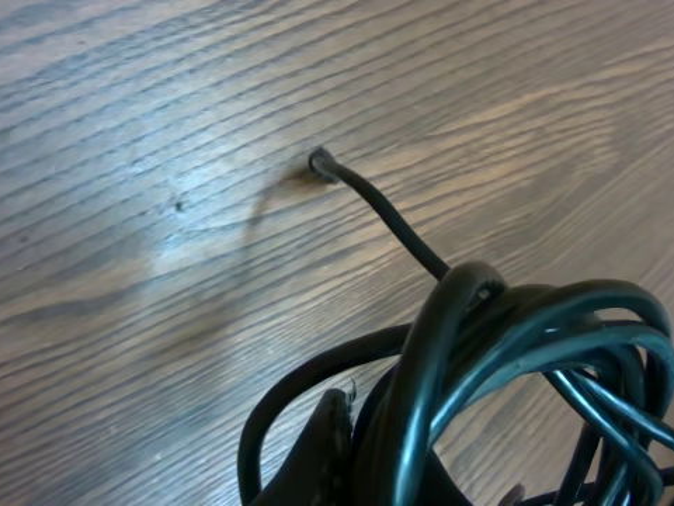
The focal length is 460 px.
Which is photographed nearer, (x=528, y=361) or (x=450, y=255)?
(x=528, y=361)

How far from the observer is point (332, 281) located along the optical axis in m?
0.236

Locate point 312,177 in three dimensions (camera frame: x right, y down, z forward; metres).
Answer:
(-0.012, -0.038, 0.231)

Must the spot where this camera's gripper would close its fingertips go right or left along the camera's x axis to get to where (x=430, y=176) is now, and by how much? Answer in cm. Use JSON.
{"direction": "right", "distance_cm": 4.8}

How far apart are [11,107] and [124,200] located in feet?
0.164

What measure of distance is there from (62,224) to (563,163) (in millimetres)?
298

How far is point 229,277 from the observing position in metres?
0.214

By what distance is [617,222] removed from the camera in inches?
13.20

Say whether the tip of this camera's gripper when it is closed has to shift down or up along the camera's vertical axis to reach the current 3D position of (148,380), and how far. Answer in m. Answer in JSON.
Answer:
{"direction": "down", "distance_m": 0.020}

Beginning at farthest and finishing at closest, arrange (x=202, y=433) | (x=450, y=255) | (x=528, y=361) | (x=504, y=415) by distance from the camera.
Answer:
(x=504, y=415) → (x=450, y=255) → (x=202, y=433) → (x=528, y=361)

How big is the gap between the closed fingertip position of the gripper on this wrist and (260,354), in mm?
133

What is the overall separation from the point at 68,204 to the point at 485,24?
250 millimetres

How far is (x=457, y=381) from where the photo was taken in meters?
0.069

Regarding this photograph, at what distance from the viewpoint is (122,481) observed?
7.75 inches

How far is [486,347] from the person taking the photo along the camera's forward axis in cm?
7.2

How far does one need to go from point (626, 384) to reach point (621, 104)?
1.053ft

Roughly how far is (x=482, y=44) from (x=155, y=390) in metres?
0.263

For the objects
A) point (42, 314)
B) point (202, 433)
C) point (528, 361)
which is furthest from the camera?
point (202, 433)

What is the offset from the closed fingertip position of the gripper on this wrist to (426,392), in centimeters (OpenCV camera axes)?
(0.6, -1.5, -3.3)

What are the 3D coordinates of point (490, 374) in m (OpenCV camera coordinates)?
(0.025, 0.020, 0.072)

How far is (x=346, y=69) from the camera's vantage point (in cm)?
23.8

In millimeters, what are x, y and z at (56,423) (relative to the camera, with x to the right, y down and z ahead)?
(-110, 67, 187)

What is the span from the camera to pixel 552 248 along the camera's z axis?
30.4cm

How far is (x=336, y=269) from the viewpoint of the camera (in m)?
0.236

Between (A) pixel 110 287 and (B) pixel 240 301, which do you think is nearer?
(A) pixel 110 287

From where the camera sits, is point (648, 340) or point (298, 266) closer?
point (648, 340)

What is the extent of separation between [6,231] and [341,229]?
0.140 m
